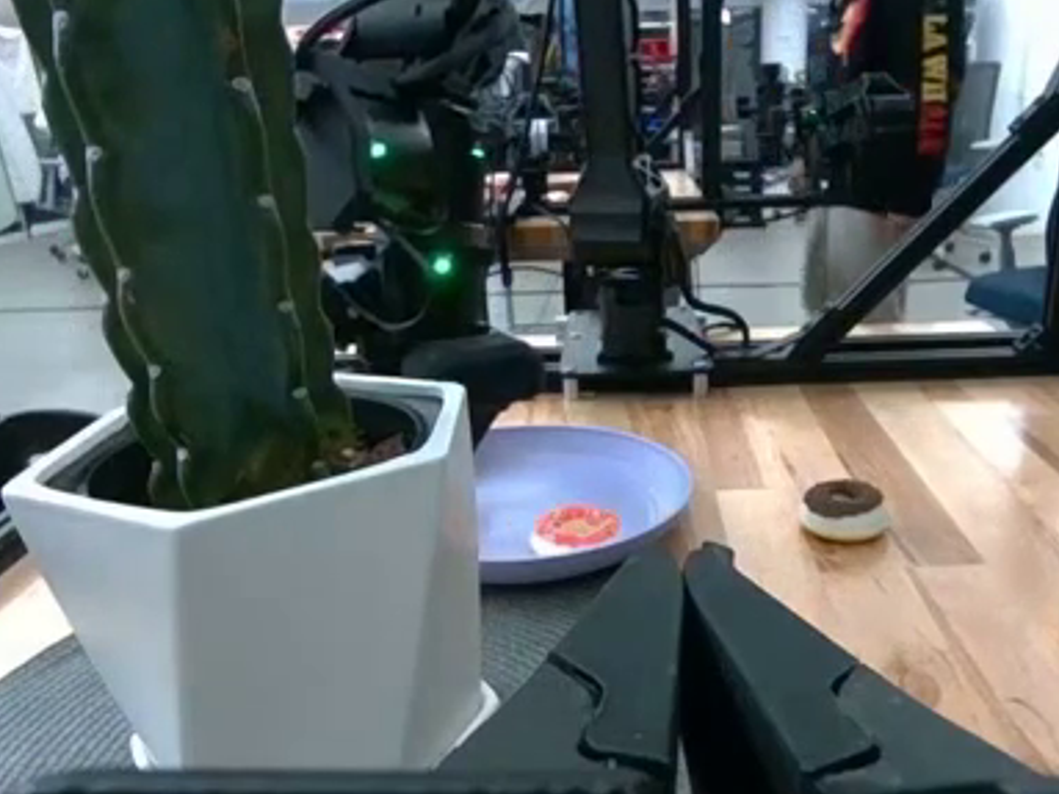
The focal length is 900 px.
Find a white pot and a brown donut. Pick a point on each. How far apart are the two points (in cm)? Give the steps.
White pot: pixel (272, 612), depth ≈ 25.0 cm
Brown donut: pixel (841, 499), depth ≈ 50.4 cm
Offset in the image plane ≈ 22.6 cm
Depth offset = 50.4 - 25.0 = 25.4 cm
Straight-line distance = √(offset in the image plane² + depth offset²) = √(22.6² + 25.4²) = 34.0 cm
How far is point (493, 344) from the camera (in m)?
0.439
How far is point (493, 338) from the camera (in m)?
0.446
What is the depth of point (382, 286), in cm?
44.9
